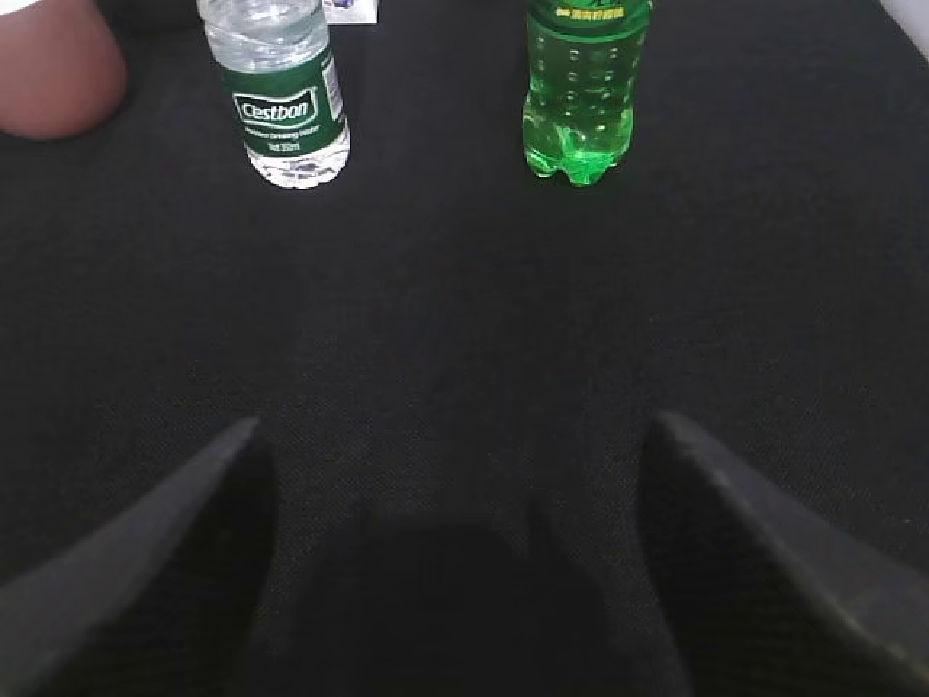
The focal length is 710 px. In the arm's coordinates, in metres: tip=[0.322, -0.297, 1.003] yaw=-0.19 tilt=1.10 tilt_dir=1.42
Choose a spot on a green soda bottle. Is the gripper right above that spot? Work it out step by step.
Green soda bottle: pixel (585, 42)
Spot straight below the gripper: (497, 685)
Offset right in the picture ≈ 0.056 m
Offset up in the picture ≈ 0.243 m
Picture right, in the arm's axes = (cos(yaw), sin(yaw)) = (cos(-0.19), sin(-0.19)) = (0.982, -0.189)
Picture up, in the arm's axes = (-sin(yaw), cos(yaw)) = (0.189, 0.982)
Move = offset right * picture right + offset up * picture up = 0.056 * (0.982, -0.189) + 0.243 * (0.189, 0.982) = (0.101, 0.228) m
Target = tip + move = (0.322, -0.297) + (0.101, 0.228) = (0.423, -0.069) m
Distance to move = sqrt(0.101^2 + 0.228^2) = 0.249 m
Lined up (within 0.02 m)? 0.249 >= 0.02, so no
